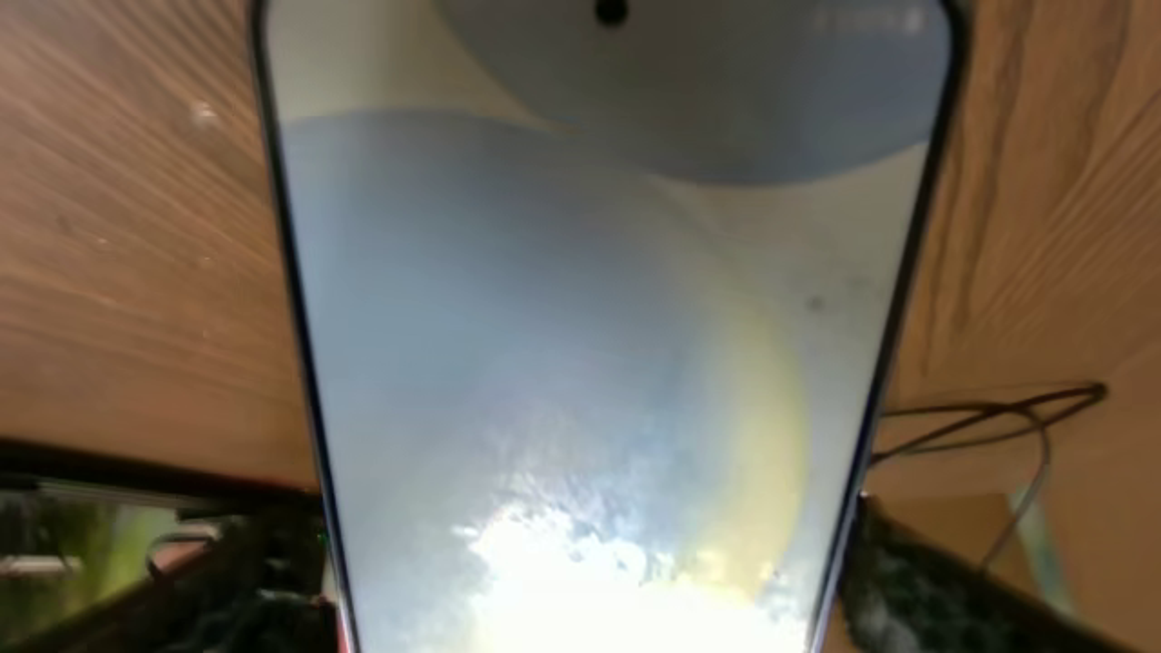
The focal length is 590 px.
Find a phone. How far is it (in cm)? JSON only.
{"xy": [603, 184], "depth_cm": 6.9}
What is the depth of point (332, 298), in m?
0.075
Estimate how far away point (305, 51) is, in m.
0.063
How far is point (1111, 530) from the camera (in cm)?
64.2
